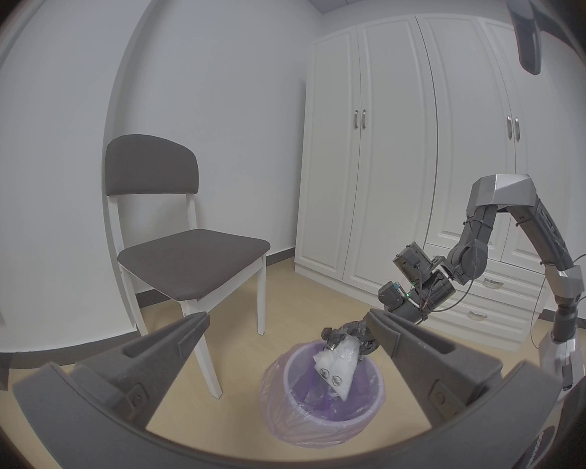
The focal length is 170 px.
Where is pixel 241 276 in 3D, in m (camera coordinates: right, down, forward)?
(-0.146, 0.120, 0.470)

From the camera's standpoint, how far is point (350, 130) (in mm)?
850

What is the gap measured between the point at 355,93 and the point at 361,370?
4.063 ft

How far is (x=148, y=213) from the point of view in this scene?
2.130ft

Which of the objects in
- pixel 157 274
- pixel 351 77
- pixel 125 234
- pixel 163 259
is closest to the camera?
pixel 157 274

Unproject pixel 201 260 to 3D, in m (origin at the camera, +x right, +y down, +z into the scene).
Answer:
(-0.228, 0.067, 0.393)

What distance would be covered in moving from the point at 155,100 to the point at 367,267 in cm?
139.9

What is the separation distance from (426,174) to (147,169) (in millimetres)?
1130

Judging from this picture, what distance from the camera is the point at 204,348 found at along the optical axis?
33.2 centimetres

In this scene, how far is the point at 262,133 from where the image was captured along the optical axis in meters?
1.031

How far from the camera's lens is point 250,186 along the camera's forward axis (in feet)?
3.519

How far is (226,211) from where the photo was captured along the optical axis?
3.245 ft

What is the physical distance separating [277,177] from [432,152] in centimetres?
98.1

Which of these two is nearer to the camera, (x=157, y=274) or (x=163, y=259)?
(x=157, y=274)

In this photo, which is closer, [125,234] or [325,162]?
[125,234]

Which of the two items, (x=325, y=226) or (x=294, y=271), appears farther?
(x=294, y=271)

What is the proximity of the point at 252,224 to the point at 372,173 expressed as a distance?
0.812 meters

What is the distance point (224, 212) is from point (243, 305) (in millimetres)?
550

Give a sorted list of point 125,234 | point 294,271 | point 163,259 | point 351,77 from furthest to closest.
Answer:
point 294,271 → point 351,77 → point 125,234 → point 163,259

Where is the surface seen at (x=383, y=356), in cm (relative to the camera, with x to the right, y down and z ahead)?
(38.8, 51.8, 59.2)

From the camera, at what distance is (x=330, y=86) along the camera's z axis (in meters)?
0.853

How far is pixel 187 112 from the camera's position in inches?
25.67

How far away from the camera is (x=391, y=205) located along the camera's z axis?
795 mm
